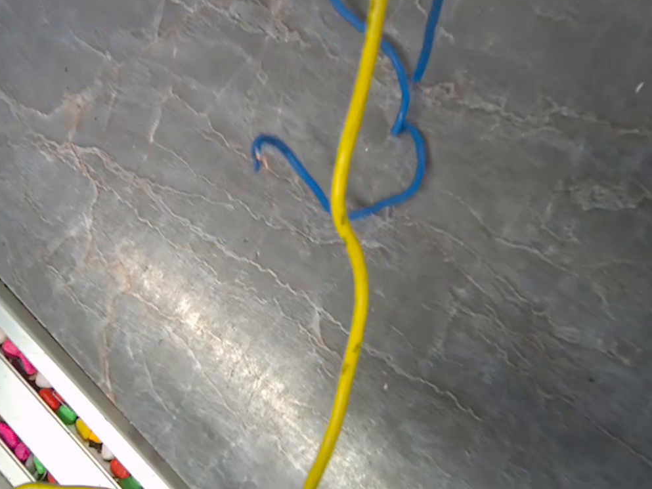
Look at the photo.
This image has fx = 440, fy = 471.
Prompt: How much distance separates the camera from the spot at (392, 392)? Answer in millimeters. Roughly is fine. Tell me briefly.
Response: About 168 mm from the camera.

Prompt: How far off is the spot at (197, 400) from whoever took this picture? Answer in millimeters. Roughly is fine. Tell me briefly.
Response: Approximately 177 mm.

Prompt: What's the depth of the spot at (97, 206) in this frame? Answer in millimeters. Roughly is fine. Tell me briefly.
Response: It's 186 mm away.

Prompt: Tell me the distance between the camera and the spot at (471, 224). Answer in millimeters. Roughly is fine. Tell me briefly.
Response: About 169 mm from the camera.

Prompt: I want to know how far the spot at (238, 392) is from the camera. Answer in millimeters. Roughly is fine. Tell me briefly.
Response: Approximately 175 mm.

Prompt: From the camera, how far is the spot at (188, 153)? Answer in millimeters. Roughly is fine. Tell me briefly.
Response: It's roughly 183 mm from the lens.

